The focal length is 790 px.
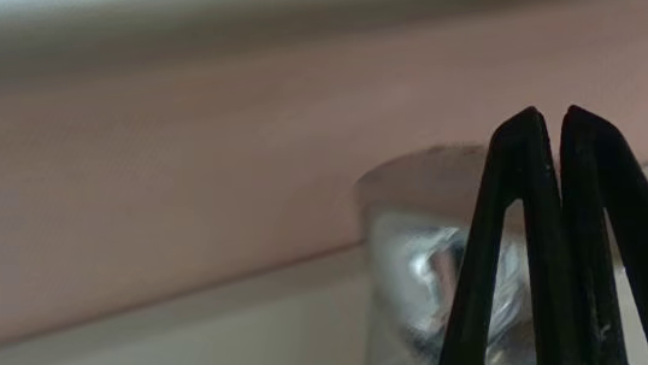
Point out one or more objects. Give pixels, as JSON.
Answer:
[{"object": "faucet", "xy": [410, 269]}]

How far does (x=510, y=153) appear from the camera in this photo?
11.3 centimetres

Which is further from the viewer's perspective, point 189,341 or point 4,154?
point 189,341

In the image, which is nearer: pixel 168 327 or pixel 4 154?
pixel 4 154

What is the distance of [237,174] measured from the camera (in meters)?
0.272

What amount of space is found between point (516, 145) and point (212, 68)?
5.78 inches

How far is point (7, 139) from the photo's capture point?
0.239 meters

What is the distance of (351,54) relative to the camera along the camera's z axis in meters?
0.256

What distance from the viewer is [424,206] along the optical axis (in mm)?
192

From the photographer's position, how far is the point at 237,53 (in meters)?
0.243

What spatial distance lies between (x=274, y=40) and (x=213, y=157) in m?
0.045

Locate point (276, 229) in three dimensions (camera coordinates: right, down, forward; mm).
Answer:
(-16, 17, 293)

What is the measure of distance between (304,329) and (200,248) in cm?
5.6

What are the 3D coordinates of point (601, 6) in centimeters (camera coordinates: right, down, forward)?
(10.1, -6.5, 27.4)

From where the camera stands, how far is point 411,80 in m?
0.269

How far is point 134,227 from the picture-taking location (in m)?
0.272

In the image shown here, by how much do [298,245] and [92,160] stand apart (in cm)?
8.2
